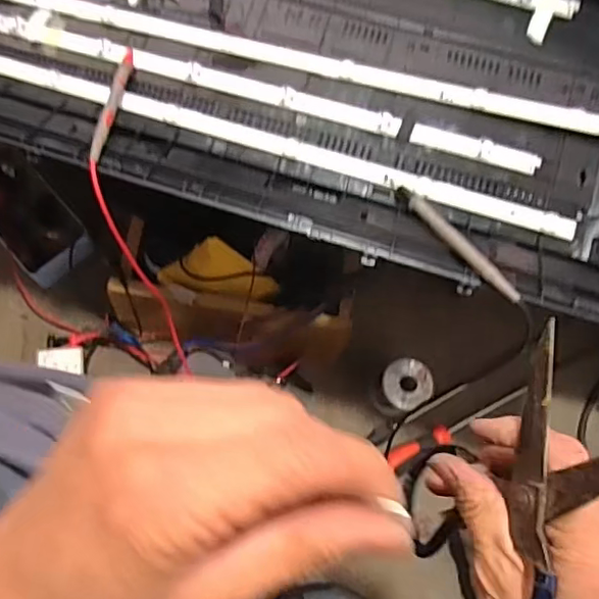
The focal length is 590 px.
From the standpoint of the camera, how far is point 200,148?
1.606 feet

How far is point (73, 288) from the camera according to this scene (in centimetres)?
72.4

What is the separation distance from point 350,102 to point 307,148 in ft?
0.192

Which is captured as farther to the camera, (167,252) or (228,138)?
(167,252)

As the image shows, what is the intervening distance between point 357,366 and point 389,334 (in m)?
0.060

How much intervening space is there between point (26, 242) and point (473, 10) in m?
0.589

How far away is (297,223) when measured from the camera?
1.470ft

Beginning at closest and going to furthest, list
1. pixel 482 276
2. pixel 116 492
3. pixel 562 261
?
pixel 116 492 → pixel 482 276 → pixel 562 261

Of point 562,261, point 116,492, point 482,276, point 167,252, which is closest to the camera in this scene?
point 116,492

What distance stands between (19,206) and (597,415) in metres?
0.806

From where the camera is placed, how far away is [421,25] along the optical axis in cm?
53.8

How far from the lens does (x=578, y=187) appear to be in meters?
0.509

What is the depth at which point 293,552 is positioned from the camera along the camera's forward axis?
0.169m

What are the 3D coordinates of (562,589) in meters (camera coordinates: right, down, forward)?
(0.112, 0.126, 0.268)

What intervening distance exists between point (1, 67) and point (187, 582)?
1.668 ft

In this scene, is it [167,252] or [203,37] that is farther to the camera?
[167,252]

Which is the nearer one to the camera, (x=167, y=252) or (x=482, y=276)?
(x=482, y=276)

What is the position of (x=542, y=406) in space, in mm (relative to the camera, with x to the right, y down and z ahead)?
(110, 50, 286)

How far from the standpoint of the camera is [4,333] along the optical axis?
0.725m

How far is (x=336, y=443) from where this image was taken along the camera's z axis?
0.538ft

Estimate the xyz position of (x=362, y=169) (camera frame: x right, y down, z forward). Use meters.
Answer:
(0.049, -0.108, 0.499)

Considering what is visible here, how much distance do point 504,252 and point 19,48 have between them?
45.4 cm

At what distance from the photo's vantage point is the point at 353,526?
0.568 feet
